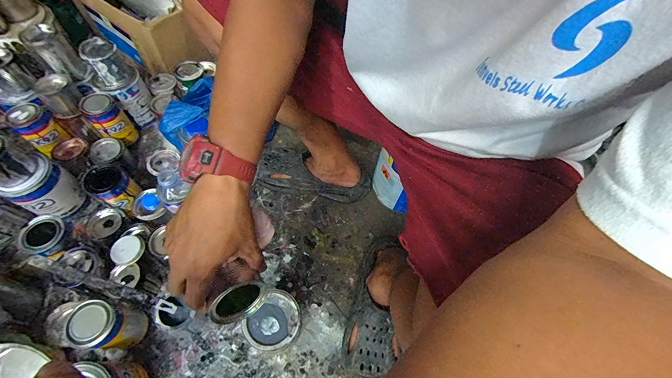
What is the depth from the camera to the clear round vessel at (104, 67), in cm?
71.4
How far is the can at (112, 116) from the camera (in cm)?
74.1
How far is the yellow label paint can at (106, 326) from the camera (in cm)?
52.9
